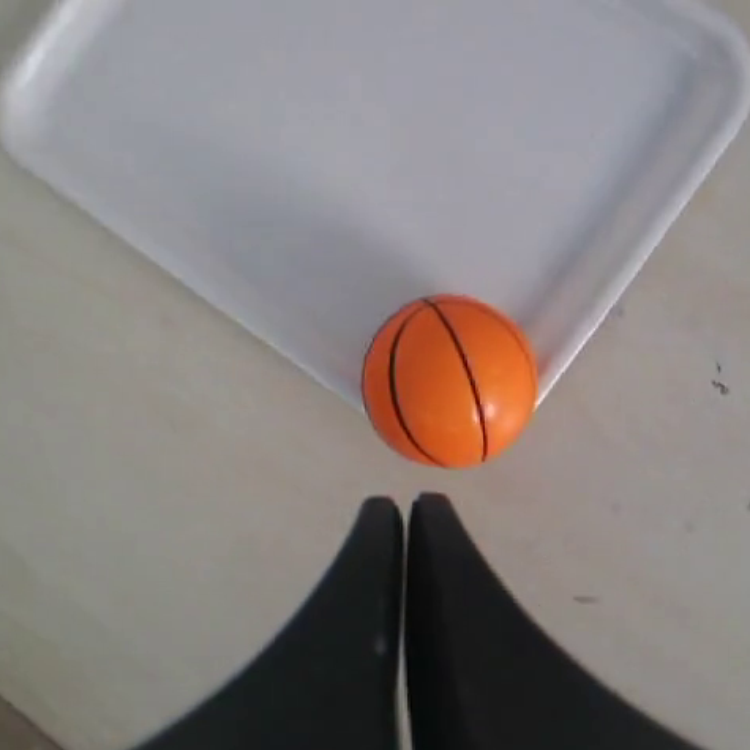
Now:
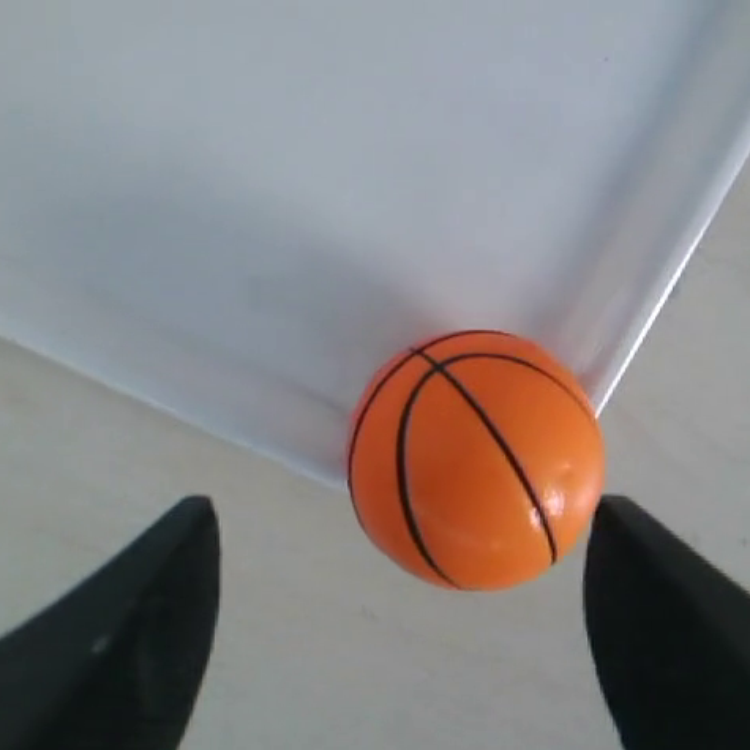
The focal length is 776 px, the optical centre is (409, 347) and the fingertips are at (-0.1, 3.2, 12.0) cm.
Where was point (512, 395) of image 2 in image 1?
[477, 330]
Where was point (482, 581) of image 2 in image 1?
[437, 455]
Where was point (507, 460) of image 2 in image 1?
[463, 367]
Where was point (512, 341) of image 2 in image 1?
[488, 305]
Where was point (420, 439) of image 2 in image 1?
[409, 344]
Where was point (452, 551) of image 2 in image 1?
[419, 425]
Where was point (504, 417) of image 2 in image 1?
[468, 341]
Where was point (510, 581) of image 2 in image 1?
[457, 462]
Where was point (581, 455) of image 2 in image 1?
[516, 387]
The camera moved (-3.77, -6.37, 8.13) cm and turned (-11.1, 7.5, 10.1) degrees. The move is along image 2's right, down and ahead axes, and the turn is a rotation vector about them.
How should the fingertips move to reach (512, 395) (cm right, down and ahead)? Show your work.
Match in image 1: (477, 330)
Lens distortion: small
With the camera's turn undone = (477, 330) rotated by (11.1, -7.5, -10.1) degrees = (358, 175)
Parallax in y = 175 - 395 = -220 px
Pixels from centre = 175 - 347 = -172 px
Depth = (focal length * move down - pixels from centre * move ahead) / parallax = (776 * (-6.37) - (-172) * 8.13) / (-220) = (-4943.12 - (-1398.36)) / (-220) = -3544.76 / (-220) = 16.1 cm
Right of the camera = (x - centre x) * depth / focal length = (512 - 409) * 16.1 / 776 = 2.1 cm
Down from the camera = (y - centre y) * depth / focal length = (395 - 347) * 16.1 / 776 = 1.0 cm
From the fingertips = (right, down, depth) - fingertips = (2.1, 1.0, 16.1) - (-0.1, 3.2, 12.0) = (2.2, -2.2, 4.1) cm
Between the fingers? no
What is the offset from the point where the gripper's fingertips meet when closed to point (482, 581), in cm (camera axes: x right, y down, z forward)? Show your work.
Match in image 1: (437, 455)
Lens distortion: small
With the camera's turn undone = (437, 455) rotated by (11.1, -7.5, -10.1) degrees = (341, 307)
Parallax in y = 307 - 581 = -274 px
Pixels from centre = 307 - 347 = -40 px
Depth = (focal length * move down - pixels from centre * move ahead) / parallax = (776 * (-6.37) - (-40) * 8.13) / (-274) = (-4943.12 - (-325.2)) / (-274) = -4617.92 / (-274) = 16.9 cm
Right of the camera = (x - centre x) * depth / focal length = (482 - 409) * 16.9 / 776 = 1.6 cm
Down from the camera = (y - centre y) * depth / focal length = (581 - 347) * 16.9 / 776 = 5.1 cm
From the fingertips = (right, down, depth) - fingertips = (1.6, 5.1, 16.9) - (-0.1, 3.2, 12.0) = (1.7, 1.9, 4.9) cm
Between the fingers? no
